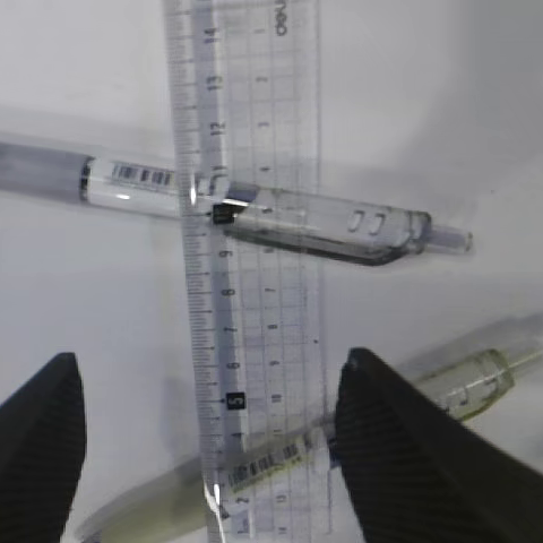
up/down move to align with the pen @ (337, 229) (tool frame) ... Up 22 millimetres
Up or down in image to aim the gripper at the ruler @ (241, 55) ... Up
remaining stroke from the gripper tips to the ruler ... 42 millimetres
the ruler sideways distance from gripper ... Right 9 millimetres
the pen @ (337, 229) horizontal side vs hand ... Right
